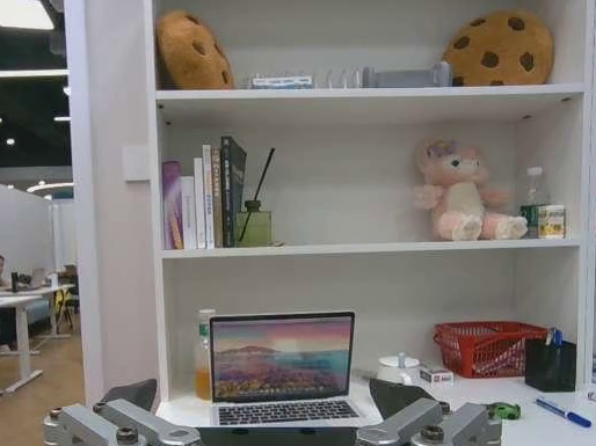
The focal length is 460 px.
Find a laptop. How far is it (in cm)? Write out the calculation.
Location: (282, 367)
Endpoints: (211, 371), (349, 368)
Size in pixels = sqrt((349 - 211)**2 + (371 - 368)**2) = 138 px
Actual size ~ 29.1 cm
Distance from the camera = focal length * actual size / size in pixels = 460 * 29.1 / 138 = 97.0 cm
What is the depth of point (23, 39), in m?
5.381
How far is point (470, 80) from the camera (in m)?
1.128
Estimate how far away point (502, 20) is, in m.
1.108
